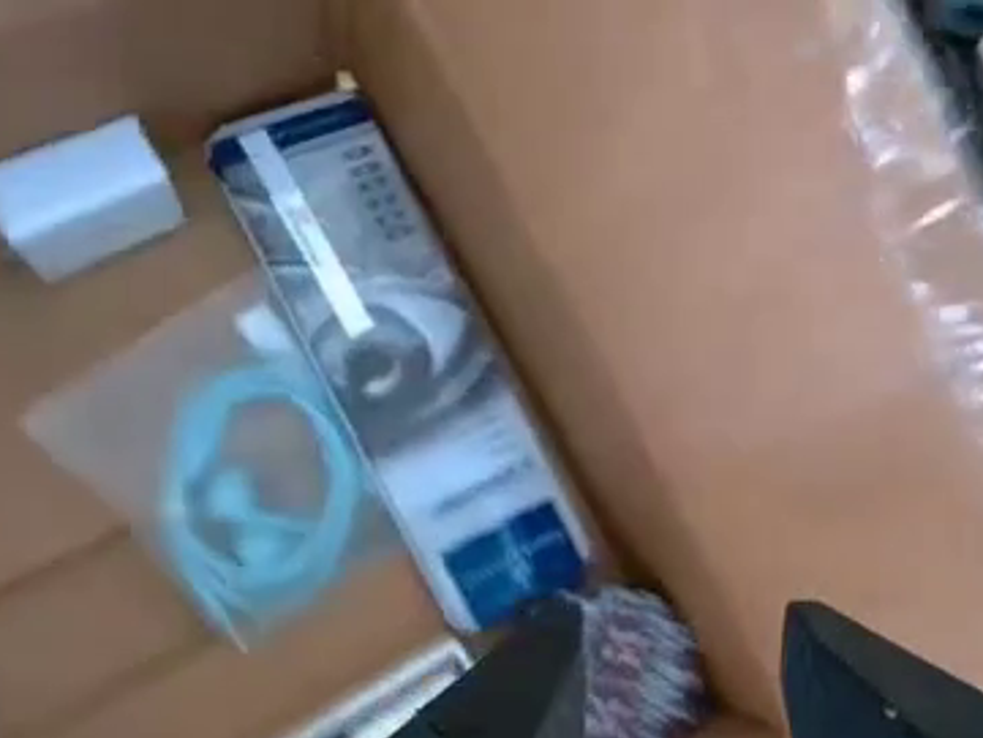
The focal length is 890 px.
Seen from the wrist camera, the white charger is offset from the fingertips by 15cm left.
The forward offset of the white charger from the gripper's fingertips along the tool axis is 15cm.
